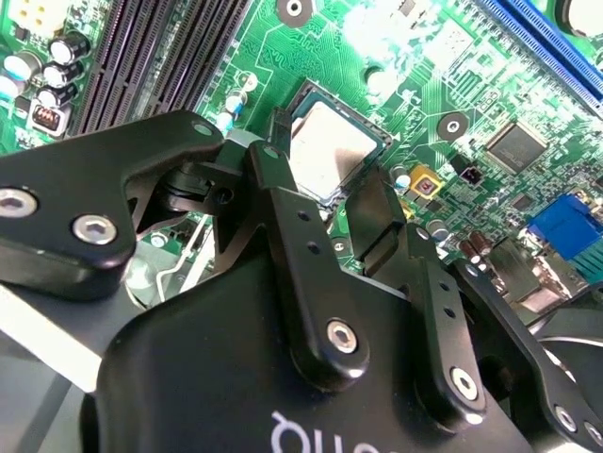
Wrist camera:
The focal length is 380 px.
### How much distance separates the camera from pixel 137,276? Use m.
0.200 m

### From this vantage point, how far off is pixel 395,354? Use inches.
3.2 in

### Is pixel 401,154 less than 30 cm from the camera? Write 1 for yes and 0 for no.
1

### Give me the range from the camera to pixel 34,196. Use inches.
2.5 in

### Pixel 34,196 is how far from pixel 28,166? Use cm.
0.9 cm

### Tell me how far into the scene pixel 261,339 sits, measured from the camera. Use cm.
6.7 cm

